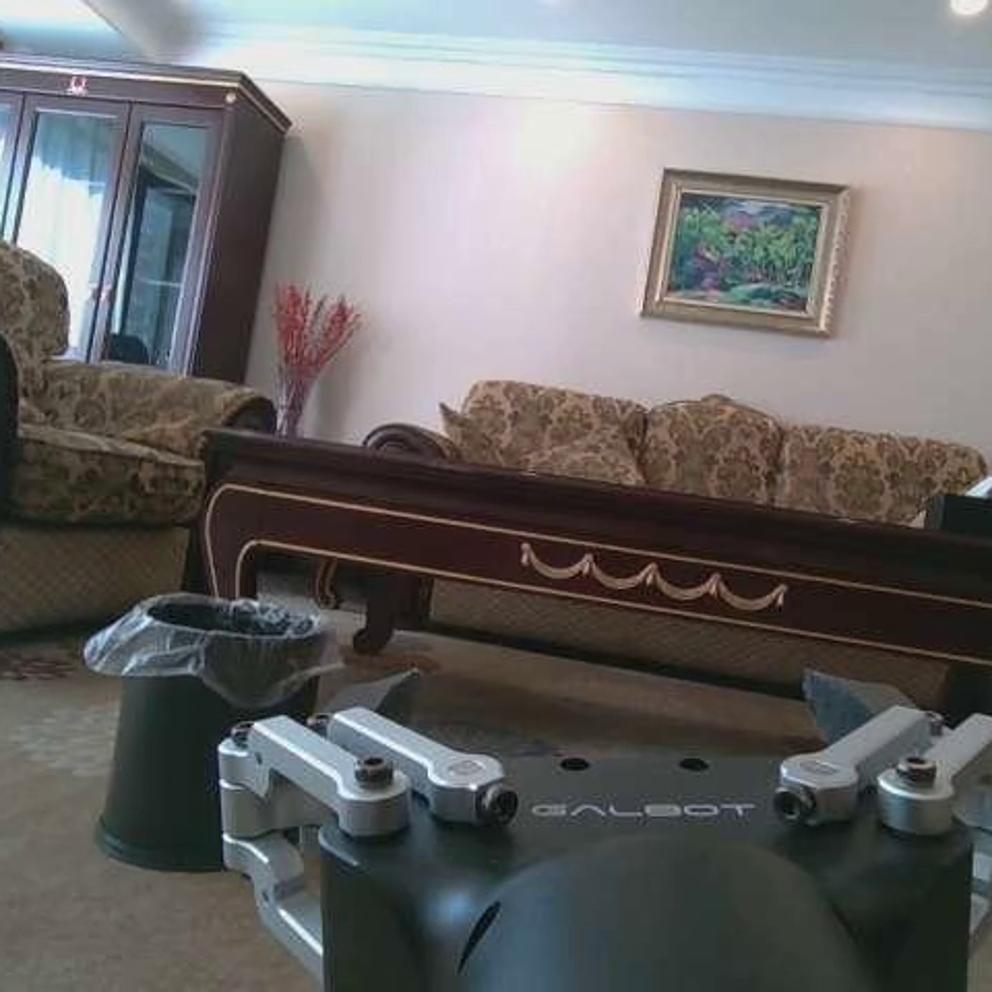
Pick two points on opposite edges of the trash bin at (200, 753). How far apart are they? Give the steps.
Real size ≈ 33.4 cm
Endpoints: (187, 870), (218, 599)
Apparent size = √((218 − 187)² + (870 − 599)²) = 273 px
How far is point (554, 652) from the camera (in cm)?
260.5
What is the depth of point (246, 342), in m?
3.749
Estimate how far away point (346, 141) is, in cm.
377.6
